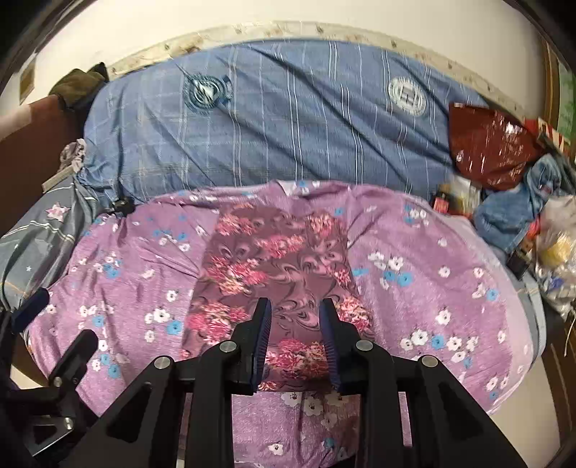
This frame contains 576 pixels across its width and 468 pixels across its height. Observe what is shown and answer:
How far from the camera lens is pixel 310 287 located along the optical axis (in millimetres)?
259

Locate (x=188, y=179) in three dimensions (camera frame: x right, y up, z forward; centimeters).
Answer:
(-27.1, 17.5, 51.7)

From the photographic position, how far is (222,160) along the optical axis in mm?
507

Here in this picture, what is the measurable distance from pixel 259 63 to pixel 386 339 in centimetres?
64.5

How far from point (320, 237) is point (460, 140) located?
0.549 metres

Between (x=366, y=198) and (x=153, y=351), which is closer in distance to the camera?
(x=153, y=351)

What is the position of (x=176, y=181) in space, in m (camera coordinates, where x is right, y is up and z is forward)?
(-0.308, 0.172, 0.517)

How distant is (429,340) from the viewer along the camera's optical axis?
0.761 ft

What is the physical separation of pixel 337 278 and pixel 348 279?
0.015 metres

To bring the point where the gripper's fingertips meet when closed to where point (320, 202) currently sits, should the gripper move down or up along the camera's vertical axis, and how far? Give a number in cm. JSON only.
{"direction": "up", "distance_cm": 13.6}

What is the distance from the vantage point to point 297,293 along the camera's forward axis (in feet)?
0.837

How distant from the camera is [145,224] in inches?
16.31

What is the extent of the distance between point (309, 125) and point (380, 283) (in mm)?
399

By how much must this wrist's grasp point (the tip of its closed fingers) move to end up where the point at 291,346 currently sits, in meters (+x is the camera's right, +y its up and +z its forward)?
(-0.001, -0.067, 0.083)

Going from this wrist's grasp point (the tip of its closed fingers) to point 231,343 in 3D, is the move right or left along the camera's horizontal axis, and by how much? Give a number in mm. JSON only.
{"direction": "left", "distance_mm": 24}

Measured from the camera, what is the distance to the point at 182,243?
363mm

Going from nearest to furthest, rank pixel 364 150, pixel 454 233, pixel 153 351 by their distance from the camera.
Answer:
pixel 153 351, pixel 454 233, pixel 364 150

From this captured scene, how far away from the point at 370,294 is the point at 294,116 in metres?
0.434

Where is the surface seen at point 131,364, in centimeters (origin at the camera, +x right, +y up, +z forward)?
(-20.4, -15.1, 19.7)

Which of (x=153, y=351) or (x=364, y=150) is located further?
(x=364, y=150)

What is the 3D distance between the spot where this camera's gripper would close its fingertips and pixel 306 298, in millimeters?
125

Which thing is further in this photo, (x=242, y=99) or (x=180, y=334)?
(x=242, y=99)

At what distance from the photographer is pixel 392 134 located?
0.478 m

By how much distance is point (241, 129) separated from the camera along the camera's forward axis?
0.484 m

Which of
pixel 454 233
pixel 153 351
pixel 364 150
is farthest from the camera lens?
pixel 364 150

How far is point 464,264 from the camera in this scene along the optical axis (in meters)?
0.323

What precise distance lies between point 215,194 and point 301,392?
45.2cm
